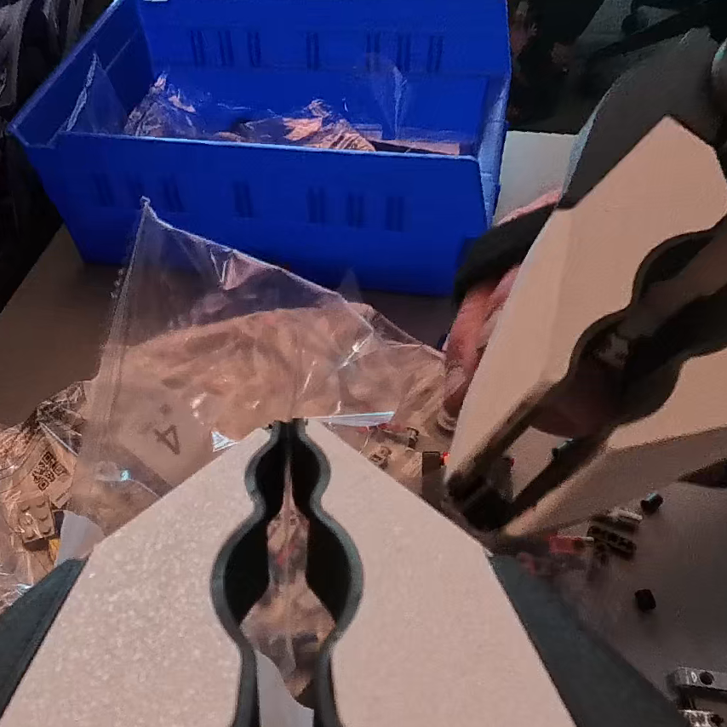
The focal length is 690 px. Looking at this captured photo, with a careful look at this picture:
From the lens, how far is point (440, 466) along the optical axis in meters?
0.357

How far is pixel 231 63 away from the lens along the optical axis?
1.933ft

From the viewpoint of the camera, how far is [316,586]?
105 millimetres

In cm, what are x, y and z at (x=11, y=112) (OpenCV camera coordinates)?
(-23.6, -15.9, 47.2)

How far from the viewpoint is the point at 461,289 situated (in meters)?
0.206

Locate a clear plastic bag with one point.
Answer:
(235, 336)

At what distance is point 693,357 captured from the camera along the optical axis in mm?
146

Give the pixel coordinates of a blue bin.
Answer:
(270,133)

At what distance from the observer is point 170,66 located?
0.596m

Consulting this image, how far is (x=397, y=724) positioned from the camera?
0.217ft

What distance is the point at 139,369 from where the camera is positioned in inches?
15.02
